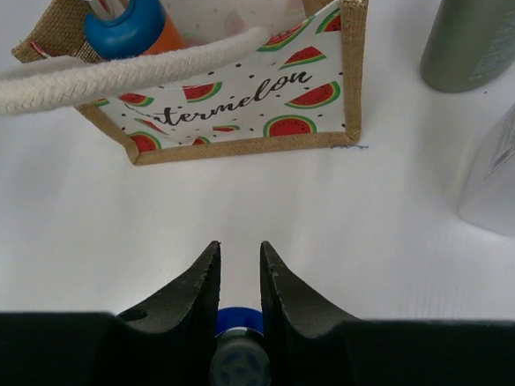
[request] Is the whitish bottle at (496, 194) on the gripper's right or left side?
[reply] right
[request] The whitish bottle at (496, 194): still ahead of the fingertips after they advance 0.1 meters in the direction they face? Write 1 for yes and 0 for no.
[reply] 0
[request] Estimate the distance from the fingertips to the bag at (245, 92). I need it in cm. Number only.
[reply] 12.4
